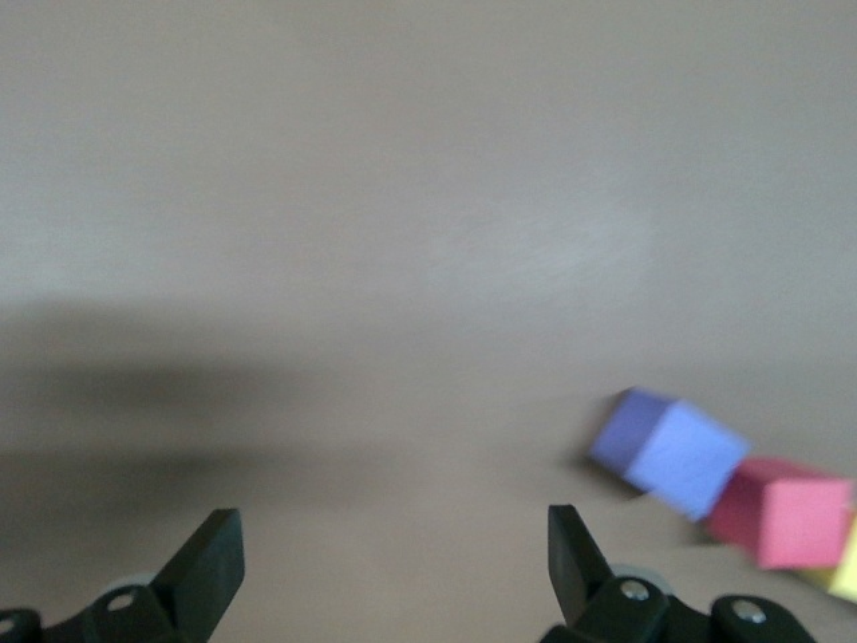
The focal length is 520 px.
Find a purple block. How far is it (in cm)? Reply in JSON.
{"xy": [674, 452], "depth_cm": 33.7}
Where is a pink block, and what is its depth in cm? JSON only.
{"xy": [781, 509], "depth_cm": 35.3}
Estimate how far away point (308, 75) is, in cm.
36.0
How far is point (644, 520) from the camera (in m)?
0.404
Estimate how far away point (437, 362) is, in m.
0.378
